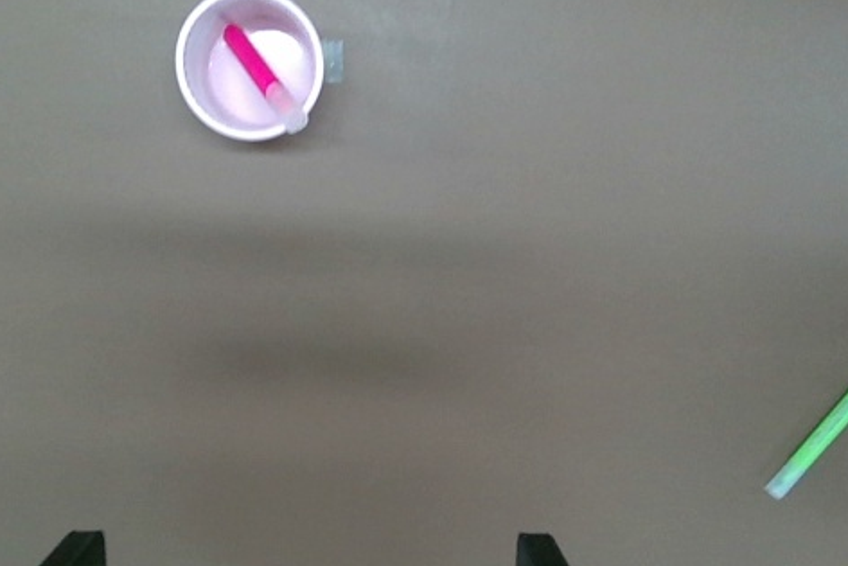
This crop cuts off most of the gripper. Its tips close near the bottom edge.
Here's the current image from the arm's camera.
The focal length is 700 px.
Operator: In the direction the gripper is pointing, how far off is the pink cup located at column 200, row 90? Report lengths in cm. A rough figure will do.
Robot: 33 centimeters
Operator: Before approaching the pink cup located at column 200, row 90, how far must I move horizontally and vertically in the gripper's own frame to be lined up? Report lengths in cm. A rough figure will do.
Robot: Left by 10 centimeters; up by 17 centimeters
